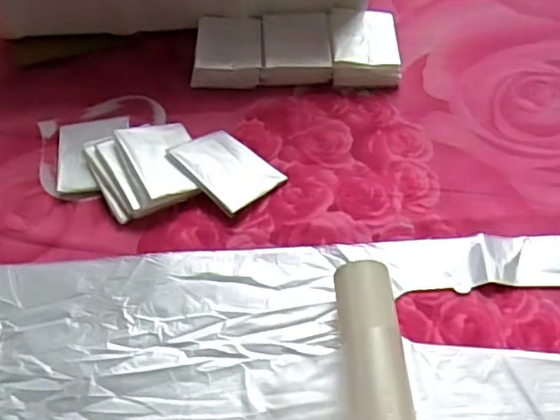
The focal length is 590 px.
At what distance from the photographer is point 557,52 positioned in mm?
570

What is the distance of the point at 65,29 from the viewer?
0.600 m

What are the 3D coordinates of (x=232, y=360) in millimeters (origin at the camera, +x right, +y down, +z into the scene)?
(-33, 104, 408)

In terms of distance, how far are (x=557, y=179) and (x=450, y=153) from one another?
88 millimetres

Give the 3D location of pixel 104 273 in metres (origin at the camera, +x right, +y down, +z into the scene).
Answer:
(-0.134, 0.048, 0.452)

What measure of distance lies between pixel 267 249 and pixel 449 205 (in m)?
0.151

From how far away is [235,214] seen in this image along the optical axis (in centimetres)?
47.0

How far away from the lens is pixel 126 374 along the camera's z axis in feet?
1.334

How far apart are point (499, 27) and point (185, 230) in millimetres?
377

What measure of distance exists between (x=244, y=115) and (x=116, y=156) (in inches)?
4.88

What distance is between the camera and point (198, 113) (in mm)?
542

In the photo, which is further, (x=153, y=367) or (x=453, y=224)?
(x=453, y=224)

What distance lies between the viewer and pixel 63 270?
0.456 m

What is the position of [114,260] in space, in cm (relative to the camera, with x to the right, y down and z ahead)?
(-12.9, 3.9, 46.1)

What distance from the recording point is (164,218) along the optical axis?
0.476 m

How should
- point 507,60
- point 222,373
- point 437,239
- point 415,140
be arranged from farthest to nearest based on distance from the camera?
point 507,60
point 415,140
point 437,239
point 222,373

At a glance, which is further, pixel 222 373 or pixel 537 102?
pixel 537 102

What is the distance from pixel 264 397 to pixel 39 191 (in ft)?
0.869

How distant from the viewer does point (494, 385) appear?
386 mm

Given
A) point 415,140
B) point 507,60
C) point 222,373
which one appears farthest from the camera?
point 507,60

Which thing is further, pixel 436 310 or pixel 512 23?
pixel 512 23

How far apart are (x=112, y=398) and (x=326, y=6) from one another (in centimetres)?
41.2

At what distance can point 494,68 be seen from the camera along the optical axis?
0.566 meters
